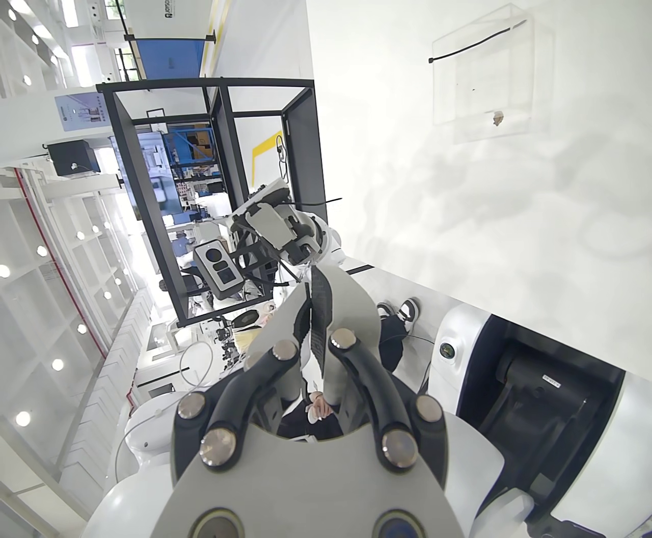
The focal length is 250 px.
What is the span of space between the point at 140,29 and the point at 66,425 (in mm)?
4785

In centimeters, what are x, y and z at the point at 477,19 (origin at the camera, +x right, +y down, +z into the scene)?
(18.6, -28.3, 24.8)

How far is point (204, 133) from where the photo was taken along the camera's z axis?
363.6cm

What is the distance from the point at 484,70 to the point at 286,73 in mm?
1953

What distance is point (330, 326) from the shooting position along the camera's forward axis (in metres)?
0.092

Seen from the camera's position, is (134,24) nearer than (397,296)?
No

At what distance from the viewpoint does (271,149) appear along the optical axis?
7.800 feet

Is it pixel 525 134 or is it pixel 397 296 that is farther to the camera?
pixel 397 296

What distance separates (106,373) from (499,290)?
4827mm

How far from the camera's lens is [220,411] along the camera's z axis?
0.065 metres

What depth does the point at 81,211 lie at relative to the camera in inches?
159.62

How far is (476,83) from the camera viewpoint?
0.273 m

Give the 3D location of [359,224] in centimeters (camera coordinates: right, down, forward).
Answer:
(9.6, -9.0, 55.1)

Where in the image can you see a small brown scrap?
(496, 118)

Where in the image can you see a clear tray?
(488, 87)

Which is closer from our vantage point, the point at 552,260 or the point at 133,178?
the point at 552,260

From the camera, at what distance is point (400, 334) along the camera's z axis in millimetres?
1163

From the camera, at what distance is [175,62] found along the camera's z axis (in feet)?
10.200

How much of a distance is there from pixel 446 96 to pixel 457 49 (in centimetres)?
5.3
